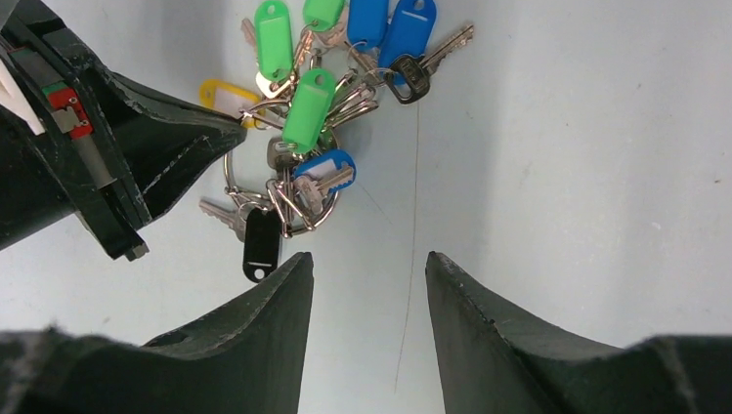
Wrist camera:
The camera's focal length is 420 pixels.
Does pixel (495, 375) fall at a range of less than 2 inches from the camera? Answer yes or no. No
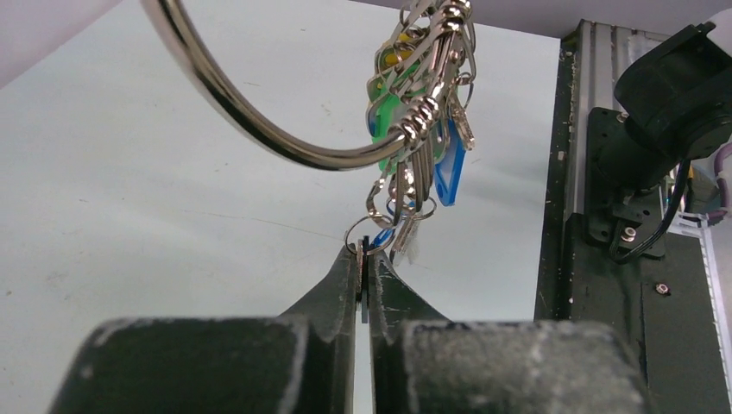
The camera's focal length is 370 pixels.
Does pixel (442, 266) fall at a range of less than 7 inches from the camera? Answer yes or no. No
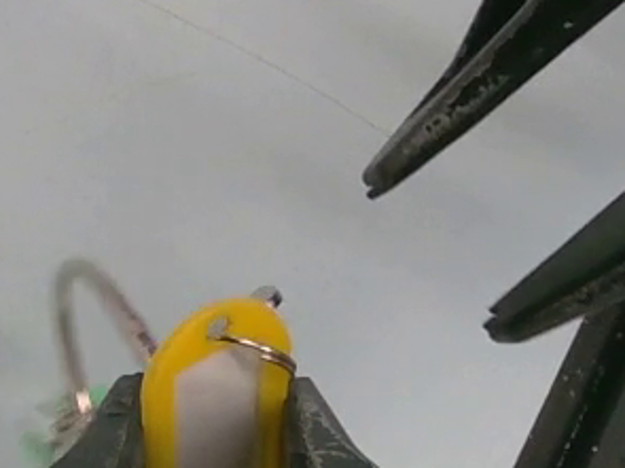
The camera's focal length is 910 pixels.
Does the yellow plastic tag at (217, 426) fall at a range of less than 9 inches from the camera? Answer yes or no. Yes
